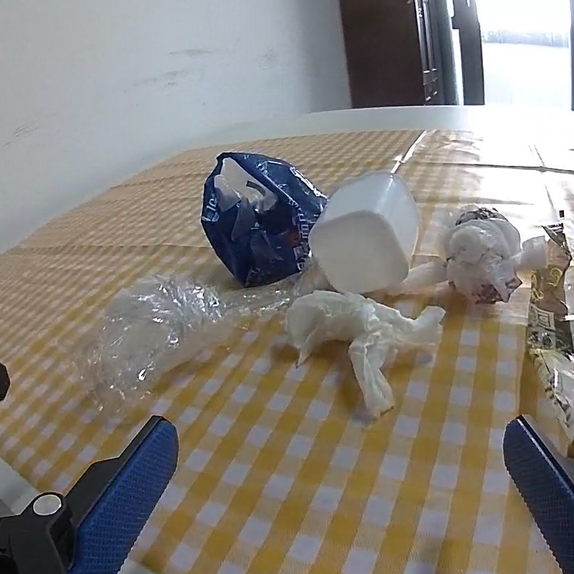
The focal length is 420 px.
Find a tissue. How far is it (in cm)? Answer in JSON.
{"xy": [359, 328], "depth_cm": 20.6}
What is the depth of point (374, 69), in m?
2.163
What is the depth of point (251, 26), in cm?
130.0
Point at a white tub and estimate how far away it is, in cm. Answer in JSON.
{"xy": [363, 240], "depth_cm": 24.3}
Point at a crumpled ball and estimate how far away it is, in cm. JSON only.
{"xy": [478, 251], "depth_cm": 22.5}
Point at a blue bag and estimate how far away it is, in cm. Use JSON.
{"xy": [251, 231], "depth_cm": 30.3}
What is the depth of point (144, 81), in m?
0.914
